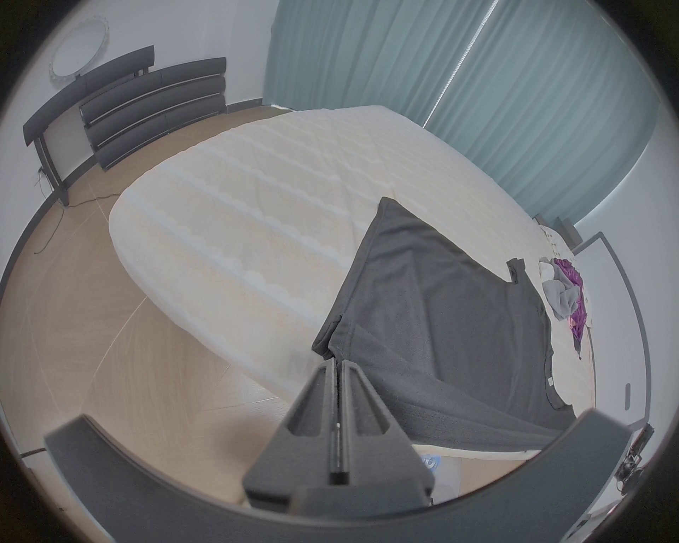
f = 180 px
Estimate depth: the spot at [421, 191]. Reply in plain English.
Depth: 15.6 in.
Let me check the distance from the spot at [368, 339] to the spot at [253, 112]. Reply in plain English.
Roughly 96.6 in.
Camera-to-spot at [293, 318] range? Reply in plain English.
About 7.0 in.
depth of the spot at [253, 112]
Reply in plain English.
Approximately 58.9 in.
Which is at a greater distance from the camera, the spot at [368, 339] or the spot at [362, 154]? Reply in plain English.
Probably the spot at [362, 154].
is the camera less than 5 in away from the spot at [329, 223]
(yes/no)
No
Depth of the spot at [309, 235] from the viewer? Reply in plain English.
9.2 in or so.
